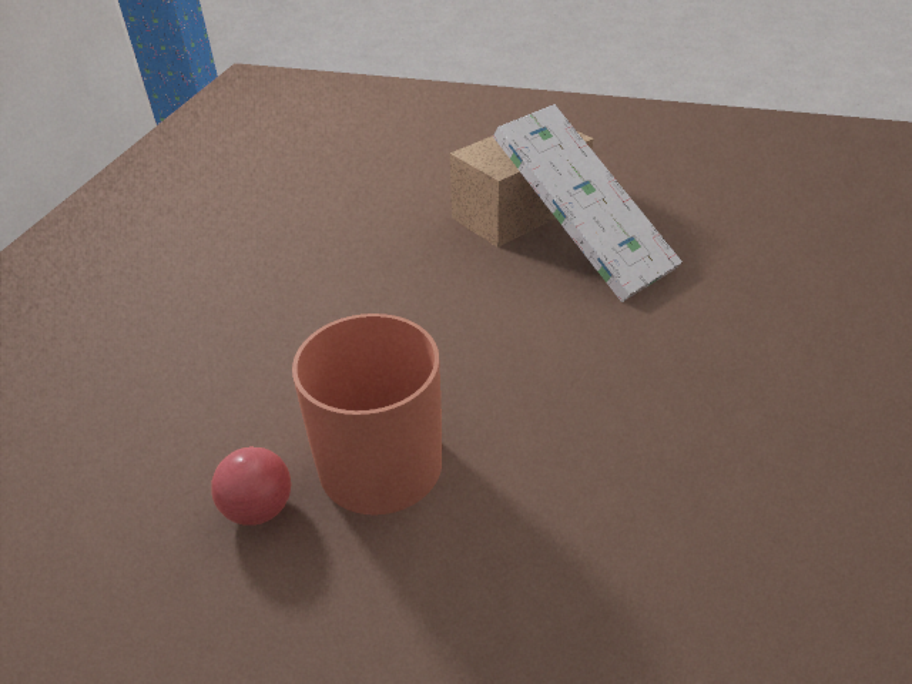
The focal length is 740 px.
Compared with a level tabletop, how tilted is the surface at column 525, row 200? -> 90°
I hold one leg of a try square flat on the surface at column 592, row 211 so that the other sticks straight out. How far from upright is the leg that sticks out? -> 28°
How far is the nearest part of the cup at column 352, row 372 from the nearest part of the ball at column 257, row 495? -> 1.4 cm
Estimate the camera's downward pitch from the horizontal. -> 42°
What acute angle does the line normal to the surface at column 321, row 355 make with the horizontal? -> 0°
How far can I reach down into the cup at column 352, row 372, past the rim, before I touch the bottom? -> 7.6 cm
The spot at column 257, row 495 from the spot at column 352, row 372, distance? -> 8.6 cm
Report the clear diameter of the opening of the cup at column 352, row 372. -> 6.8 cm
